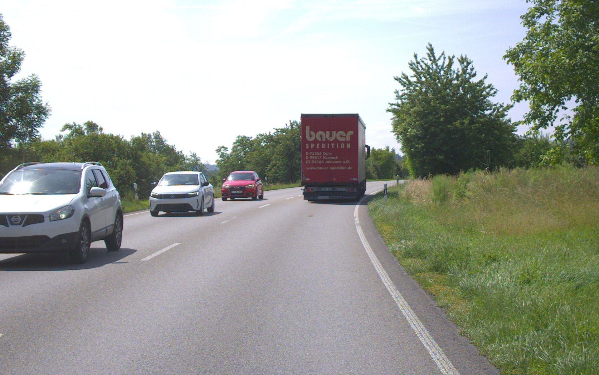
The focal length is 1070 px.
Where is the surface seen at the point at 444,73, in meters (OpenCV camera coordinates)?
(9.61, -7.16, 70.01)

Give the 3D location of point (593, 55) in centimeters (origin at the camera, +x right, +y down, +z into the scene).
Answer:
(707, -304, 2554)

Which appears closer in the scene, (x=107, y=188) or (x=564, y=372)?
(x=564, y=372)

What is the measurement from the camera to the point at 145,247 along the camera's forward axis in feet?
68.2

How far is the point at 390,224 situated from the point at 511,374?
20311mm

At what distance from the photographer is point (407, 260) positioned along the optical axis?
58.8ft

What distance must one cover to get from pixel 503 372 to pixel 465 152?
62890 mm

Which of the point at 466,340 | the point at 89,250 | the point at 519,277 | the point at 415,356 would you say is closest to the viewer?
the point at 415,356

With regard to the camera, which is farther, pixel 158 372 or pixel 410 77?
pixel 410 77

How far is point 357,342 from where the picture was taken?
9.58m

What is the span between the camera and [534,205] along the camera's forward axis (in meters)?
29.3

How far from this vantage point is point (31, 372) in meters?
8.04

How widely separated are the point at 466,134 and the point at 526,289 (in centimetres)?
5631

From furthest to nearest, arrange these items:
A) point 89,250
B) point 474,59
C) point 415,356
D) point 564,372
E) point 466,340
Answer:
point 474,59 → point 89,250 → point 466,340 → point 415,356 → point 564,372

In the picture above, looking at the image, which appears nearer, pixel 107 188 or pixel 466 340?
pixel 466 340

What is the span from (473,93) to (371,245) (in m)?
48.9

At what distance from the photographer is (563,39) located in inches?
1114

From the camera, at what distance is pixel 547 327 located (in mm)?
9228

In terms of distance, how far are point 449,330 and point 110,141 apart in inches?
2076

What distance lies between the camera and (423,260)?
17.3 metres

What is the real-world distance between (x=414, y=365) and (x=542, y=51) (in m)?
22.9

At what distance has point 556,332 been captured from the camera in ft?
29.7

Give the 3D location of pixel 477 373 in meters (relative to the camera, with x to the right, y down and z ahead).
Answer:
(1.37, 1.43, 8.10)
